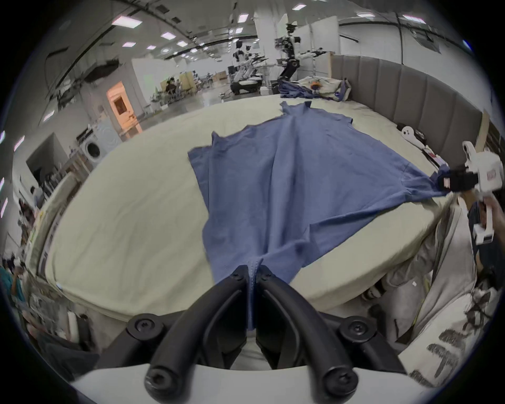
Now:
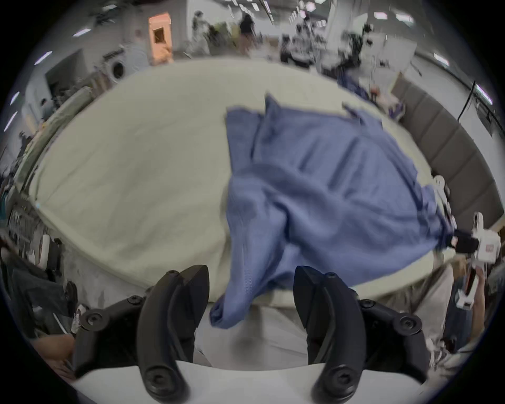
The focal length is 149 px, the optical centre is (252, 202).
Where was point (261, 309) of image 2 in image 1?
hidden
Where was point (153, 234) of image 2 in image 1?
[149, 280]
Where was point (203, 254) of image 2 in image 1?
[179, 285]
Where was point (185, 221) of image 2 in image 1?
[165, 267]
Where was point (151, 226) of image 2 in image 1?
[147, 276]
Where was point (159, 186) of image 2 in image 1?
[146, 248]
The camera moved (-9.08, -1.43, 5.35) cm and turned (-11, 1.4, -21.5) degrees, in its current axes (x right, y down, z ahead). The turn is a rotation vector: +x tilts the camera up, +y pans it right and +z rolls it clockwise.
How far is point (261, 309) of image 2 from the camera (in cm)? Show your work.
Match in image 1: hidden, so can't triangulate
Estimated depth ≈ 12.4 cm
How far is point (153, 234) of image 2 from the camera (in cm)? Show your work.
Match in image 1: (149, 280)
Lens distortion: too large to triangulate
Estimated depth ≈ 13.8 cm
